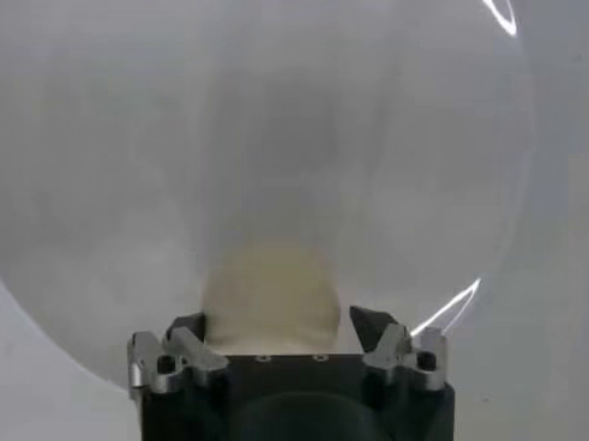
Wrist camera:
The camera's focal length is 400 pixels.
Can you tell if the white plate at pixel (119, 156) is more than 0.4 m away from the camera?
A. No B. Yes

A

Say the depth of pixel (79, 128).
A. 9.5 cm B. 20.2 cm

B

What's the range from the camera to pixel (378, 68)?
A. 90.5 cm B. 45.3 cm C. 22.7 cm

C

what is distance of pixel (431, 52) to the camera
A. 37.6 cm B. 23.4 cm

B

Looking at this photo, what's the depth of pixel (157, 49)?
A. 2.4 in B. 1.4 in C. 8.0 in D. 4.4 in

C

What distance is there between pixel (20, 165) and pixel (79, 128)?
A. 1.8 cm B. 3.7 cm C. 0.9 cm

B

